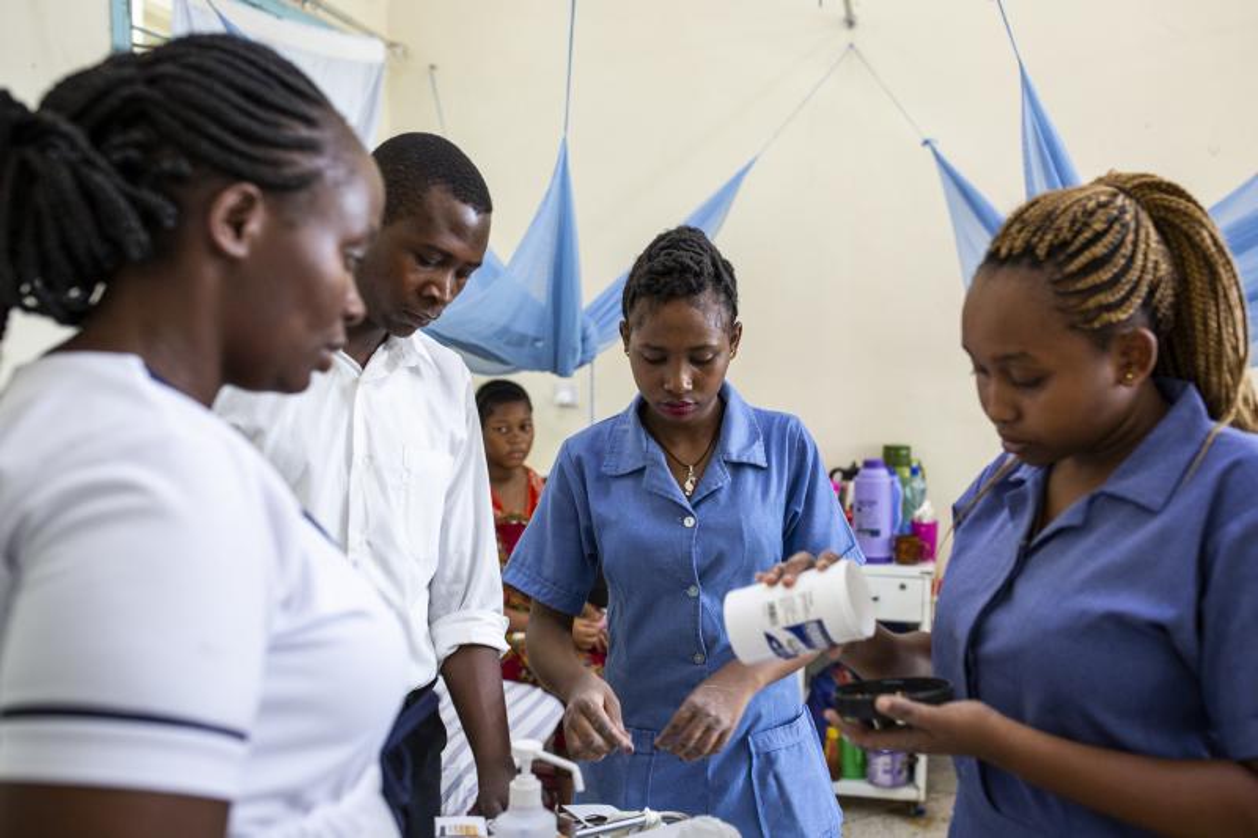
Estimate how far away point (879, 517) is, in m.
3.65
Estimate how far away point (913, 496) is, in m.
3.90
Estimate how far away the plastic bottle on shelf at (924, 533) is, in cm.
370.1
